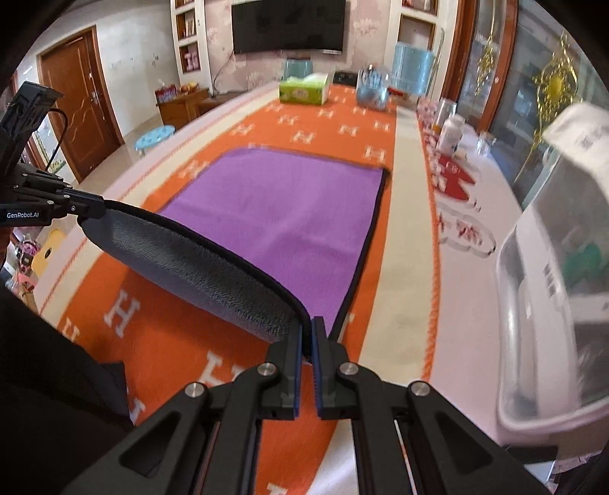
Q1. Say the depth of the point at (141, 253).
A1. 15.8 cm

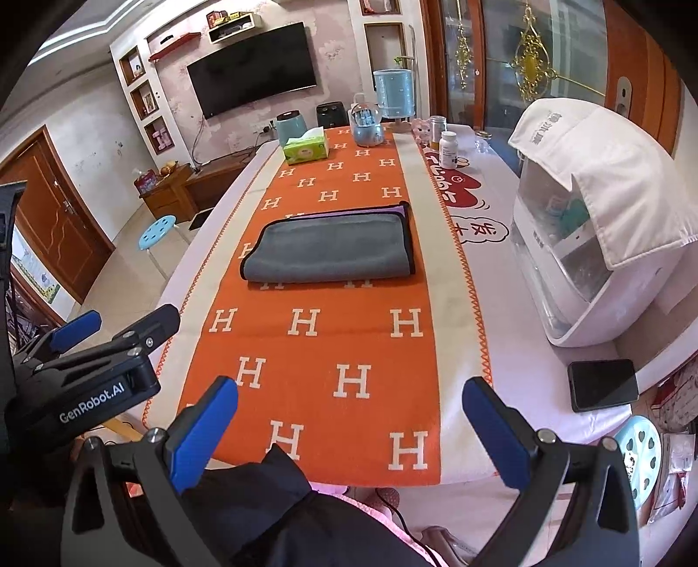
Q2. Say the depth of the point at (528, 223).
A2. 31.0 cm

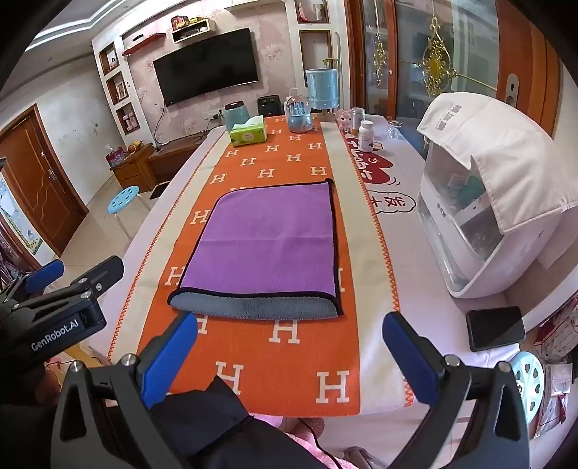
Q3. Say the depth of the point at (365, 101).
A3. 134.3 cm

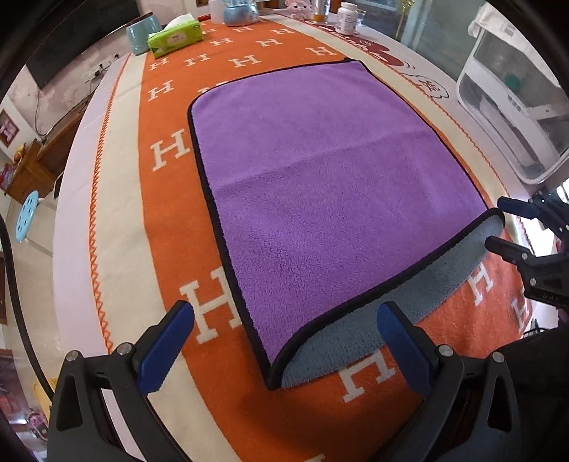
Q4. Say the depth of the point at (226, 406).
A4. 12.3 cm

